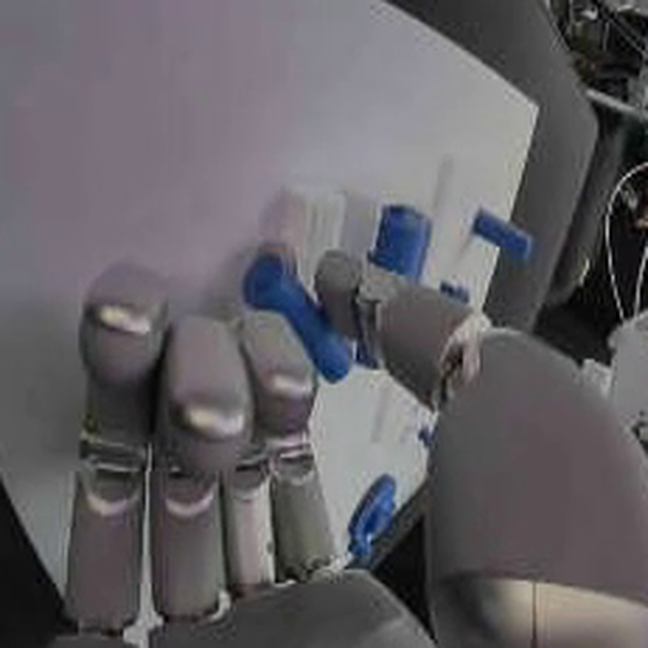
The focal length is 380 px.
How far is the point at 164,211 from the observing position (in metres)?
0.11

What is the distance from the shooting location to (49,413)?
102mm

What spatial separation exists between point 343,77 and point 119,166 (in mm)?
89

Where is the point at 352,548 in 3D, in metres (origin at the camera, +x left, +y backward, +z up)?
(-0.027, -0.340, -0.175)

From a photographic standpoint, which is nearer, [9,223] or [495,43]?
[9,223]

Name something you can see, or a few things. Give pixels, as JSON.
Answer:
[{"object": "small blue pin", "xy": [298, 312]}]

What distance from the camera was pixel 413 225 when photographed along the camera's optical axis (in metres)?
0.15

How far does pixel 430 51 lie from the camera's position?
0.17 metres

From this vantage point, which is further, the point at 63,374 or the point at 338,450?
the point at 338,450

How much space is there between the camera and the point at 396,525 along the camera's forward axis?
477 millimetres

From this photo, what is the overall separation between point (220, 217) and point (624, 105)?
131.0 centimetres

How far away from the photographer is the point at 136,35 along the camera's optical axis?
85 mm

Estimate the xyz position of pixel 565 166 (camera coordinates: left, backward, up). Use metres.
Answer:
(-0.328, -0.438, 0.178)

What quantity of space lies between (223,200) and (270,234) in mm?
25

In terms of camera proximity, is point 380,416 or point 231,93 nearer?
point 231,93

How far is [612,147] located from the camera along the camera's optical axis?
3.415ft

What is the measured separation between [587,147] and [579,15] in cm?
85.2

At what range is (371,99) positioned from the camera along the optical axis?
15.3 cm
